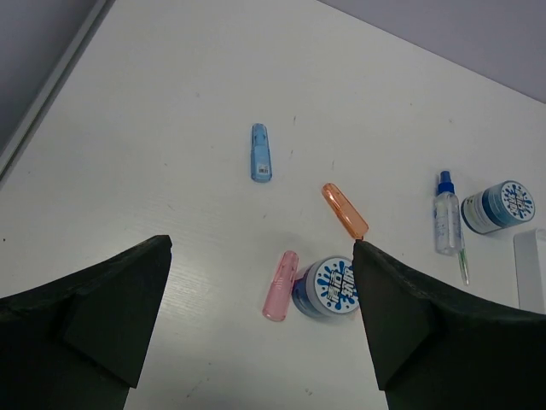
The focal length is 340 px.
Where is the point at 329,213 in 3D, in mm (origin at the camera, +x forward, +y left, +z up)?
(458, -77, -8)

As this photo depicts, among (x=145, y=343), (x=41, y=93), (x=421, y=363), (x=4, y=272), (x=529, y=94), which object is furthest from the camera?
(x=529, y=94)

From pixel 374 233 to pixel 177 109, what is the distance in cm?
31.7

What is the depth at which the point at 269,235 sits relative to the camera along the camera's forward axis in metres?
0.424

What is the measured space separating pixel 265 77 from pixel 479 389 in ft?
1.629

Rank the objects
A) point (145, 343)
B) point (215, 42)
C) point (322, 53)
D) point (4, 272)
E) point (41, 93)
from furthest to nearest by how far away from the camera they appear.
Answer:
point (322, 53)
point (215, 42)
point (41, 93)
point (4, 272)
point (145, 343)

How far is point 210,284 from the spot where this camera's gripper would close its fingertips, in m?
0.255

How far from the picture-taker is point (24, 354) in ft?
0.210

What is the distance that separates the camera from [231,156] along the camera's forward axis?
0.442m

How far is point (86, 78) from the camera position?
41.9 centimetres

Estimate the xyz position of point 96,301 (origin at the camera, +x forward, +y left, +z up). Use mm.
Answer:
(89, 47, -25)

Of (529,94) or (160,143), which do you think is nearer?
(160,143)

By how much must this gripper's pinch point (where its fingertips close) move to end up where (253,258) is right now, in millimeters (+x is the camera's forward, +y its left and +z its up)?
(259, 17, -44)

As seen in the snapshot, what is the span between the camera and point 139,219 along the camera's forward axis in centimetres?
38.4

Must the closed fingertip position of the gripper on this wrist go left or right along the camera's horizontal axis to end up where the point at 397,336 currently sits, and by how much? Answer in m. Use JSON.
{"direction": "right", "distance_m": 0.041}

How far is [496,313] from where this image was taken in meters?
0.068

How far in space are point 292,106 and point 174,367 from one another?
1.228 ft

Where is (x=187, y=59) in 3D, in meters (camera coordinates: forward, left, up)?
(0.470, 0.121, 0.209)

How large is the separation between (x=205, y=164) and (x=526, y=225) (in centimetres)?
53.7

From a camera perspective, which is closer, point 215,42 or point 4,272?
point 4,272

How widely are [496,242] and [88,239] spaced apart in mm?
583

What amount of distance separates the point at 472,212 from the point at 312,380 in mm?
348

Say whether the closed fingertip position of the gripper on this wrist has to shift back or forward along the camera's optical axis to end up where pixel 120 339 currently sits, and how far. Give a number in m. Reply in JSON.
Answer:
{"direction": "back", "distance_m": 0.046}

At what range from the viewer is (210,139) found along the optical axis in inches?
17.37

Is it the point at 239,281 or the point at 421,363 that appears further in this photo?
the point at 239,281

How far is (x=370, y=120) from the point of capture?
53.1 cm

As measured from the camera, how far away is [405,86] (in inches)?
22.80
